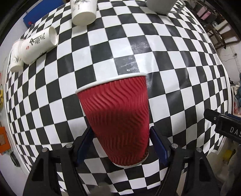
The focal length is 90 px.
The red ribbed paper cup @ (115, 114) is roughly 59 mm across.
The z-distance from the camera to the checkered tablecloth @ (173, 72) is 131 mm.
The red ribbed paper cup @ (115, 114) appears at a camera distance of 74 mm.
